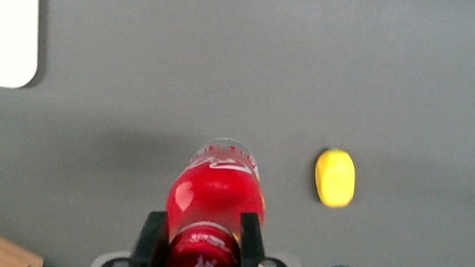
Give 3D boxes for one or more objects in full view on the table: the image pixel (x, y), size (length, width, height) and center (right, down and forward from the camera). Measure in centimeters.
1. yellow oval object: [335, 169]; [7.3, 4.9, 4.5]; [13.1, 5.5, 56.5] cm

